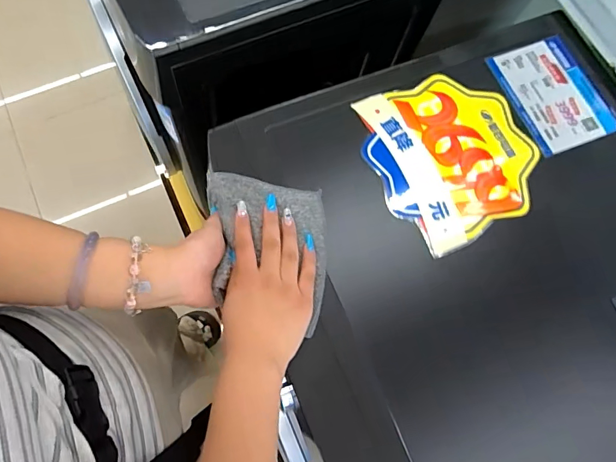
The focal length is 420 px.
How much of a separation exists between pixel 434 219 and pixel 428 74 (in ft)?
0.629

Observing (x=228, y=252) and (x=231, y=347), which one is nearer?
(x=231, y=347)

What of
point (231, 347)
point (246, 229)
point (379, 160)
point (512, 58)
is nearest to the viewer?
point (231, 347)

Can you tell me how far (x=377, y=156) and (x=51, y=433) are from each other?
41.2 cm

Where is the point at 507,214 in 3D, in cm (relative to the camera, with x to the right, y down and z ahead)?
(22.2, -1.8, 50.0)

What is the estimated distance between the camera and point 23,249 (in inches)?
12.89

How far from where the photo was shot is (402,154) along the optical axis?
50.7 cm

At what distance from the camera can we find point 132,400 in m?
0.377

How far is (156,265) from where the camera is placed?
378mm

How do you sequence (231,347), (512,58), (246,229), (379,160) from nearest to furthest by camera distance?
1. (231,347)
2. (246,229)
3. (379,160)
4. (512,58)

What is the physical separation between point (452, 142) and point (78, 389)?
0.466 meters

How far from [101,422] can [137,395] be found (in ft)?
0.173

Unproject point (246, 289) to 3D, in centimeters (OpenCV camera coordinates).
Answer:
(-6.2, 5.8, 41.8)

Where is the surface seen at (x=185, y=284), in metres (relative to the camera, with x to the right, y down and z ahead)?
(-0.115, 0.051, 0.389)

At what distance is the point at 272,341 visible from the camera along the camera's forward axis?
15.10 inches

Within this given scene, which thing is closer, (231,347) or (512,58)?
(231,347)

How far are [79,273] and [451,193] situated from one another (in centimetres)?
39.8

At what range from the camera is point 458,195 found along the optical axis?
1.640 feet

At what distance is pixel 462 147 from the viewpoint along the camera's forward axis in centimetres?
51.9

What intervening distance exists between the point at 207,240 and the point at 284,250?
3.10 inches

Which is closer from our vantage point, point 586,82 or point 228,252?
point 228,252

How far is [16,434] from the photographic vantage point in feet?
0.679

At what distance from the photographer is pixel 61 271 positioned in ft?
1.129
